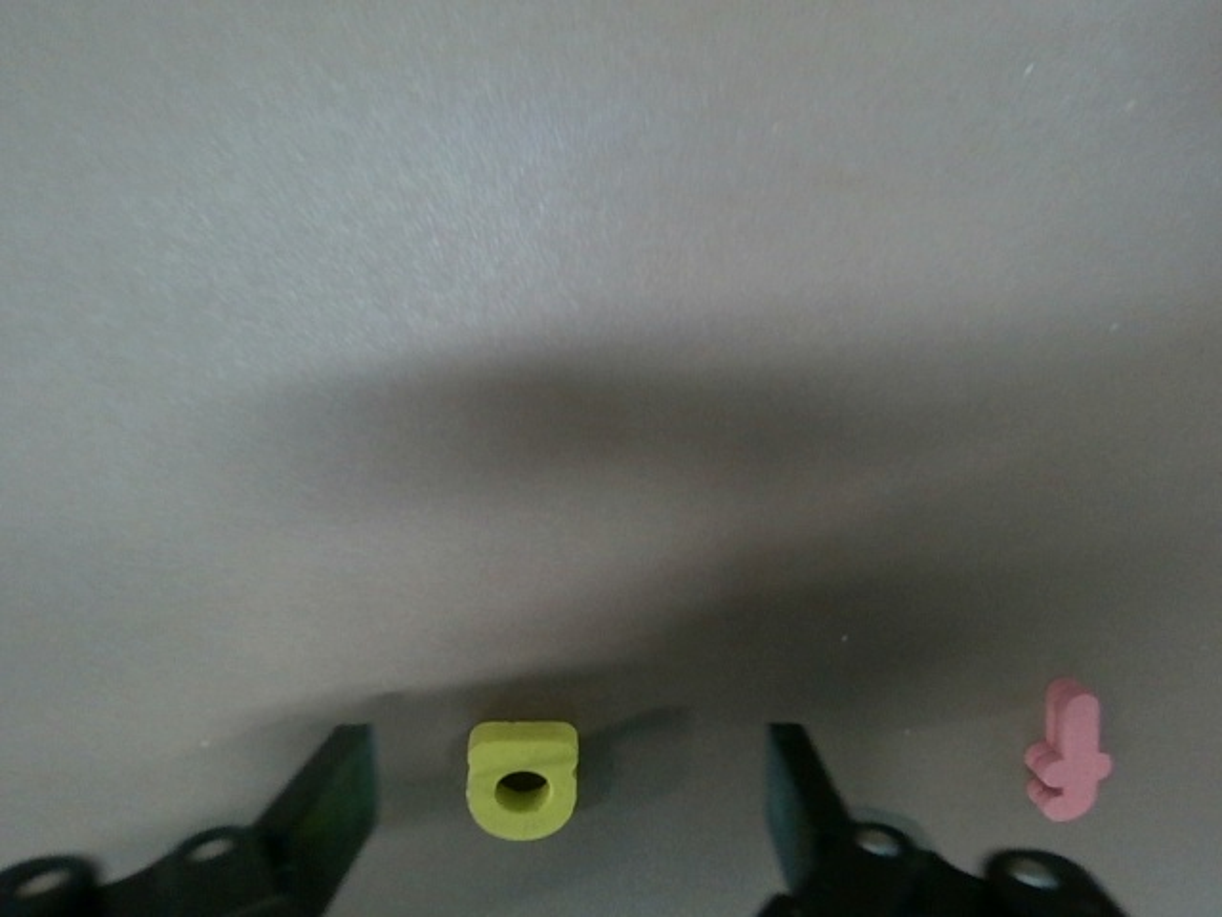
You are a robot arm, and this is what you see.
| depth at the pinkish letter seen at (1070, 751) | 0.18 metres |
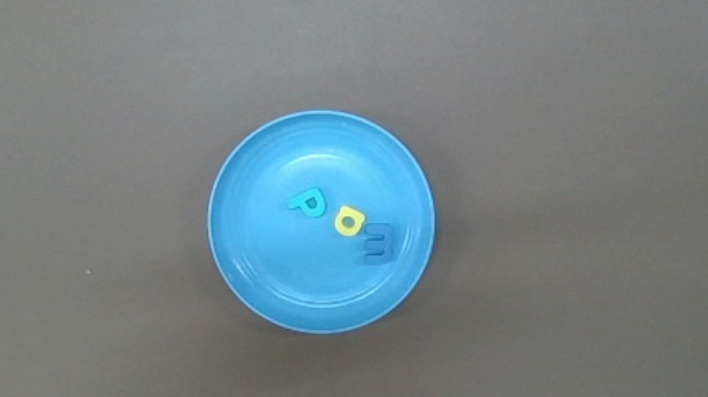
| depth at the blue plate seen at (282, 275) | 0.57 metres |
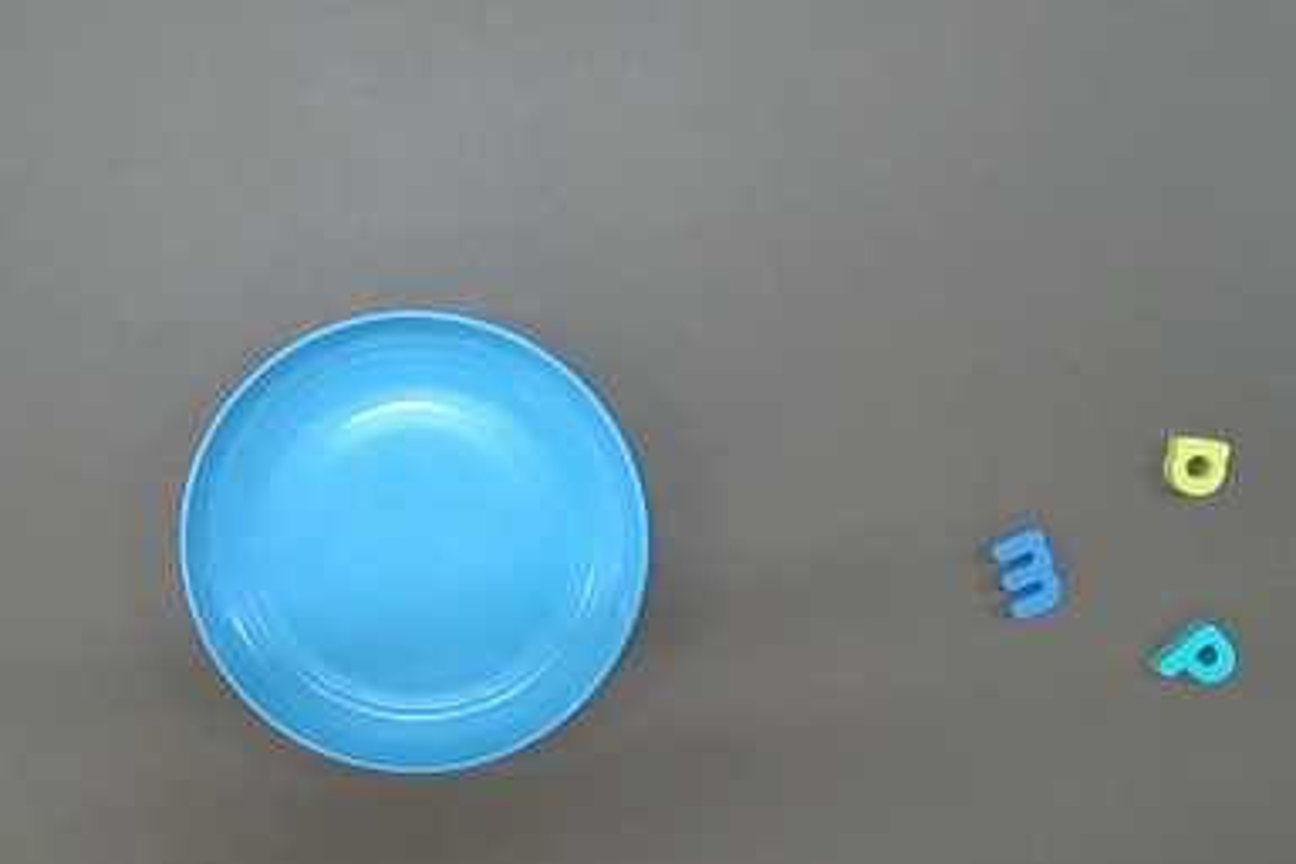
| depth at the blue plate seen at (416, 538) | 0.57 metres |
